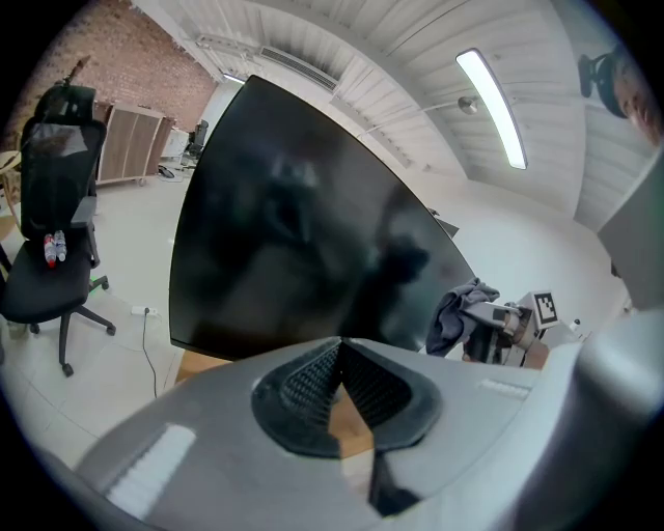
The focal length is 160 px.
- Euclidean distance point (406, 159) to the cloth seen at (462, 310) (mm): 4179
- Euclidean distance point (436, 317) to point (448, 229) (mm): 1960
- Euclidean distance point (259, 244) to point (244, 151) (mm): 89
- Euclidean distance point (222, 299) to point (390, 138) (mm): 3999
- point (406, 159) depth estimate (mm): 3150
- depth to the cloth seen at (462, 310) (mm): 209
